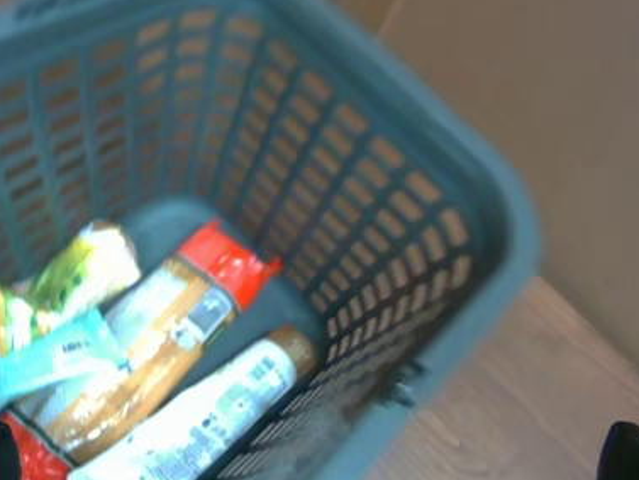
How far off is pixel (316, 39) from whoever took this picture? 35.8 centimeters
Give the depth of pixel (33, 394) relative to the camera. 40.5 centimeters
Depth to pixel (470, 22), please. 63.3 centimeters
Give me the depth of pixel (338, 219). 44.4 centimeters
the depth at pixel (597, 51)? 56.0 centimeters
